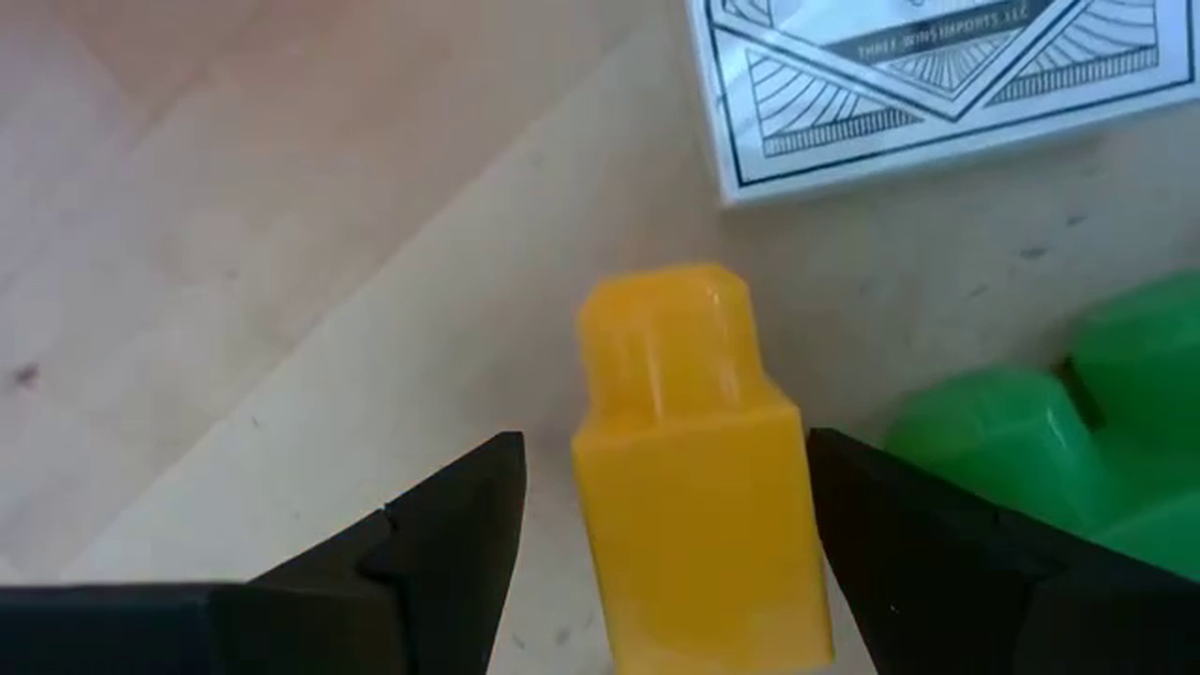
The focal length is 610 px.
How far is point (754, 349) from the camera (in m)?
0.08
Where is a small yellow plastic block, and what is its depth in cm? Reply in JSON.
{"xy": [689, 441], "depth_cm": 7.8}
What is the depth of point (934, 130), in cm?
8.1
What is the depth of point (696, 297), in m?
0.08
